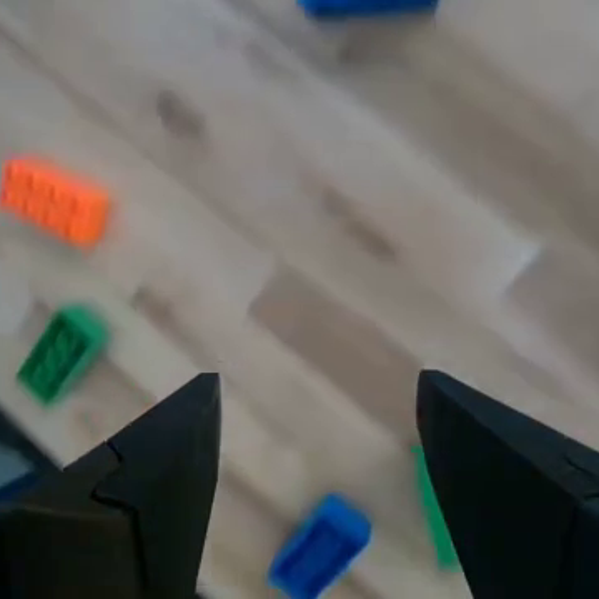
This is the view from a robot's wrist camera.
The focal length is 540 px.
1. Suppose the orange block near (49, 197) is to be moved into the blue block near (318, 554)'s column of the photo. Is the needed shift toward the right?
yes
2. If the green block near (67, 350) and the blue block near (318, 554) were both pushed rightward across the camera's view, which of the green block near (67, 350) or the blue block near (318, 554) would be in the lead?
the blue block
